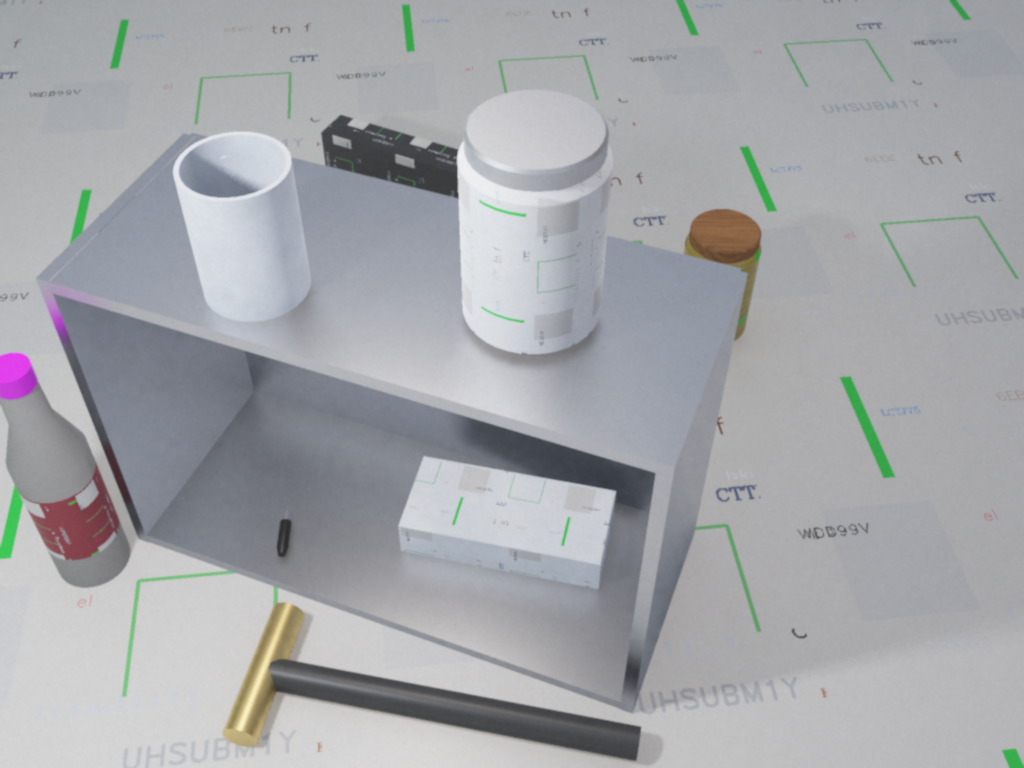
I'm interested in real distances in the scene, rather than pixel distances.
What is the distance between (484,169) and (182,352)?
0.420 metres

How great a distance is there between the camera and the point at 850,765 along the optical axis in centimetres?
84.5

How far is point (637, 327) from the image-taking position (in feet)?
2.415

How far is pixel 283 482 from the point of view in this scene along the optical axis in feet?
3.318

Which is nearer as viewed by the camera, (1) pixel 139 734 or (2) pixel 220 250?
(2) pixel 220 250

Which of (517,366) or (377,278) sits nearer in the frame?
(517,366)

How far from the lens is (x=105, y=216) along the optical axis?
810 mm

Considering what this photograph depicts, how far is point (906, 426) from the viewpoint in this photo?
3.524 ft

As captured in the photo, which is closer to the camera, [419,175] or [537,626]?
[537,626]

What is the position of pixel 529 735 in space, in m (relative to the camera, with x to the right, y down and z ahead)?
(0.013, 0.259, 0.842)

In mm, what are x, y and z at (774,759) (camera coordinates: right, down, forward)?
(195, 278, 848)

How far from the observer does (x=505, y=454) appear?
1.010 m

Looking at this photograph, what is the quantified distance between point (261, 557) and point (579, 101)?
494 millimetres

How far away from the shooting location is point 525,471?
101.6cm

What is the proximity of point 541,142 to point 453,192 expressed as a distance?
57.9cm

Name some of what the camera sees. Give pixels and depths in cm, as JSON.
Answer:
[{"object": "plug", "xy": [284, 535], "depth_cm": 96.0}, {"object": "hammer", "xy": [404, 700], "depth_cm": 85.3}]

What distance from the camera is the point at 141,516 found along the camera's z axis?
95.6 cm

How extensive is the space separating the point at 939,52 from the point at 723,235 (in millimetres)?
669
